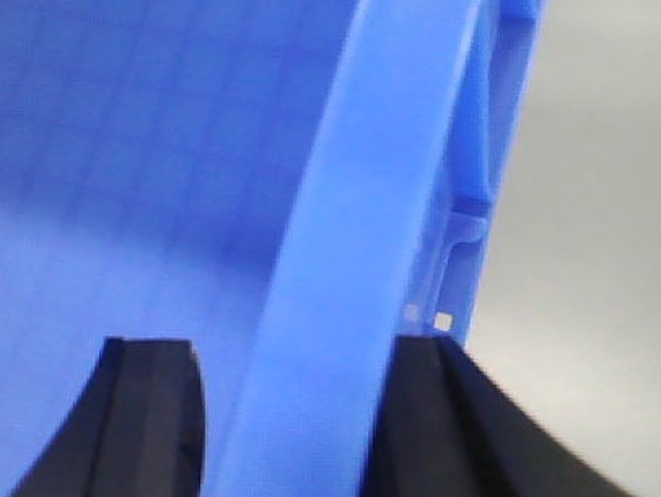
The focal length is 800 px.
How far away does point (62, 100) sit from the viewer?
28.6cm

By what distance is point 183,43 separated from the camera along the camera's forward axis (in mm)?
278

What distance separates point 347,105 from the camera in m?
0.11

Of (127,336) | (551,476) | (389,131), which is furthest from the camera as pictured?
(127,336)

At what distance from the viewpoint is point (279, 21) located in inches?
11.38

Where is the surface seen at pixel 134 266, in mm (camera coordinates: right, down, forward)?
(-64, 6, 262)

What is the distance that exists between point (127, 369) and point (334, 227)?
0.111ft

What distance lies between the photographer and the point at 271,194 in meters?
0.29

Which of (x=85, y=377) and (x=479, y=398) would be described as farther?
(x=85, y=377)

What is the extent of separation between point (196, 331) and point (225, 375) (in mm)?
45

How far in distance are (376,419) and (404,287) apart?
0.74 inches

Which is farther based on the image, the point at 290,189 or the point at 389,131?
the point at 290,189

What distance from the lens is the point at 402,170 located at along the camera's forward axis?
114 mm

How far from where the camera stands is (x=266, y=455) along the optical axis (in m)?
0.10

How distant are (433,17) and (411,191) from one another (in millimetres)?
28

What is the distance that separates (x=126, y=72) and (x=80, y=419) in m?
0.21

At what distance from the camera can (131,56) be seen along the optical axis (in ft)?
0.92

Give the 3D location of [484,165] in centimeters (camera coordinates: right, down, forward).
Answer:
(5.2, -2.8, 27.7)

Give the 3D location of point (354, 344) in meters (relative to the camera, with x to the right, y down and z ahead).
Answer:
(0.003, 0.012, 0.103)

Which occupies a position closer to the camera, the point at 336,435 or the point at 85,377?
the point at 336,435

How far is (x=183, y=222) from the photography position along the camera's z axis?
0.27 metres

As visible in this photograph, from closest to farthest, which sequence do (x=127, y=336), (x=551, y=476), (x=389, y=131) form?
(x=551, y=476) → (x=389, y=131) → (x=127, y=336)

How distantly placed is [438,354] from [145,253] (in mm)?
173
